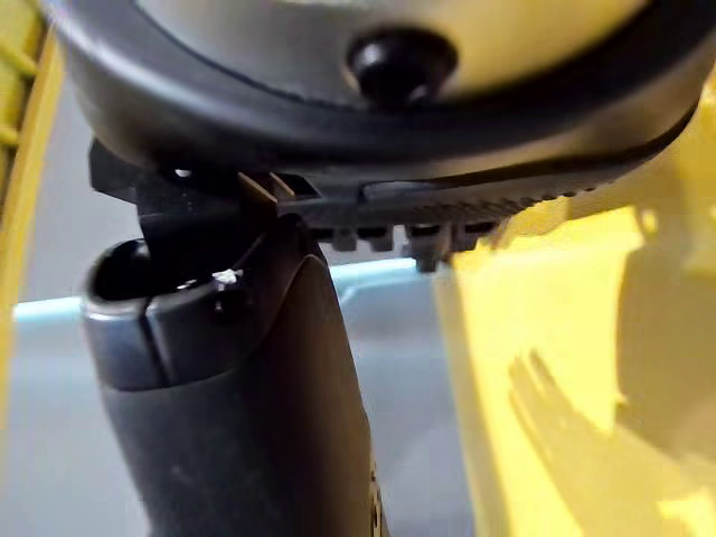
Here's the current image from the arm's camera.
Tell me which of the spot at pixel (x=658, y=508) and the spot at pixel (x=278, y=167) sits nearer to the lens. the spot at pixel (x=278, y=167)
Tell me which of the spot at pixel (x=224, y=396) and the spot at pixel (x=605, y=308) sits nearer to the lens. the spot at pixel (x=224, y=396)
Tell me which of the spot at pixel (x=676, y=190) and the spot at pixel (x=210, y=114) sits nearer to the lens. the spot at pixel (x=210, y=114)
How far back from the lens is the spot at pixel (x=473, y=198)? 6.8 cm
